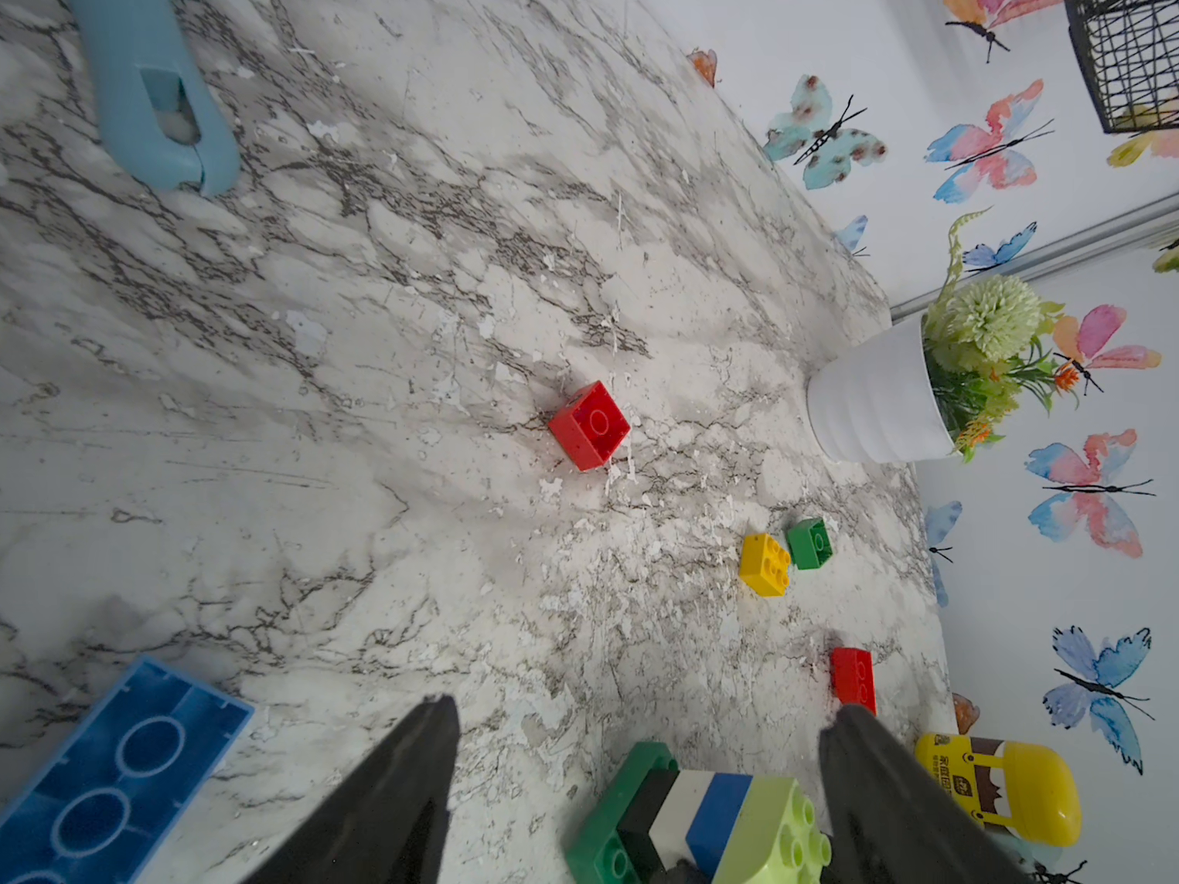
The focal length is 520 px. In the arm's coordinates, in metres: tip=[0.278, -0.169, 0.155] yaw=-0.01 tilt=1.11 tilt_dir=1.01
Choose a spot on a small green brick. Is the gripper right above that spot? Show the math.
Small green brick: pixel (605, 853)
Where the gripper would land: (343, 696)
Error right in the image ≈ 0.111 m
Error up in the image ≈ -0.061 m
Image right, in the arm's axes = (cos(yaw), sin(yaw)) = (cos(-0.01), sin(-0.01)) = (1.000, -0.010)
Image up, in the arm's axes = (-sin(yaw), cos(yaw)) = (0.010, 1.000)
Move = error right · image right + error up · image up = 0.111 · (1.000, -0.010) + (-0.061) · (0.010, 1.000) = (0.110, -0.062) m
New position = tip + move = (0.278, -0.169) + (0.110, -0.062) = (0.388, -0.231) m
Distance to move = √(0.110² + (-0.062)²) = 0.126 m
Lined up (within 0.02 m)? 0.126 ≥ 0.02, so no
